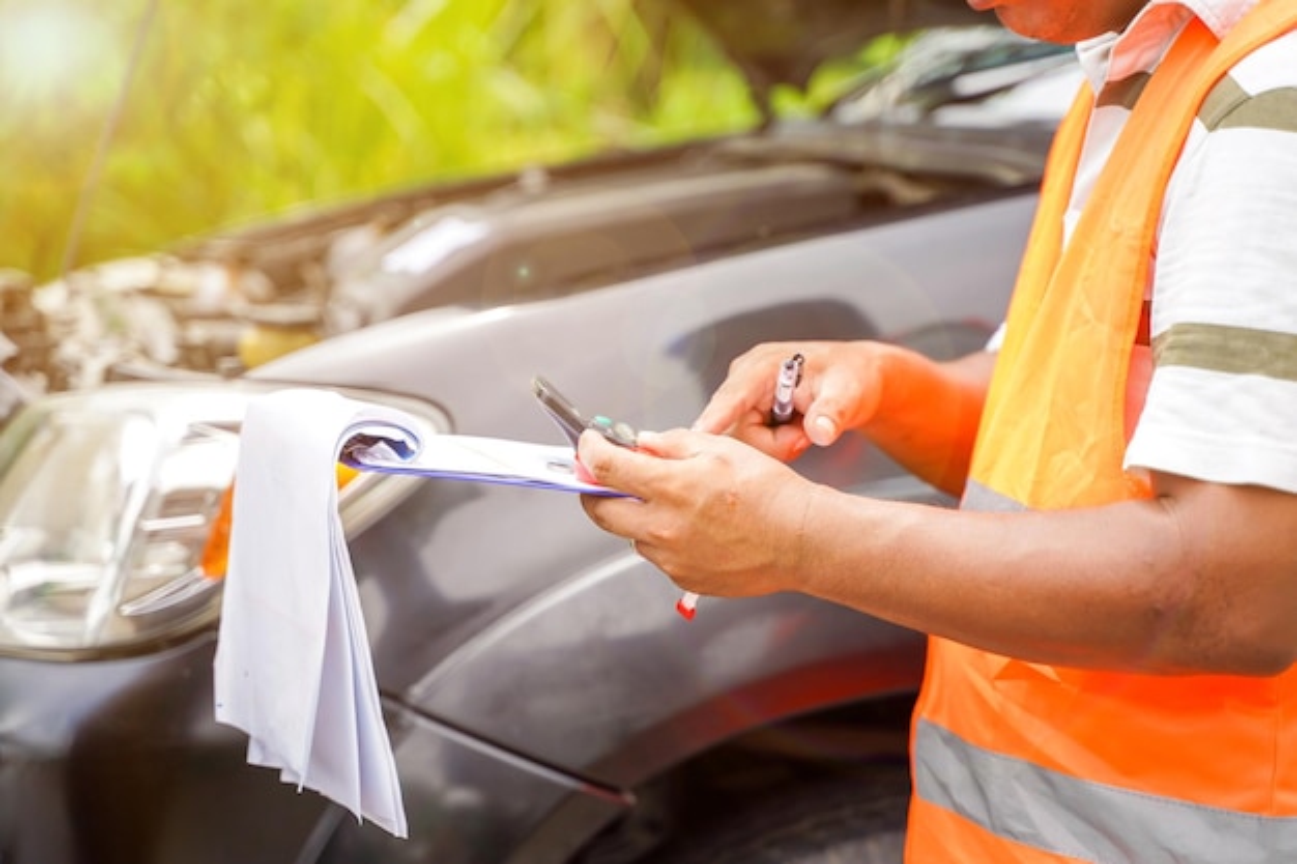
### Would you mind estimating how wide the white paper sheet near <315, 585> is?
Around 0.24 m, I'd say.

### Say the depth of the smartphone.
1.29 m or so.

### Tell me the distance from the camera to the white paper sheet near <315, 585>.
1.33 m, roughly.

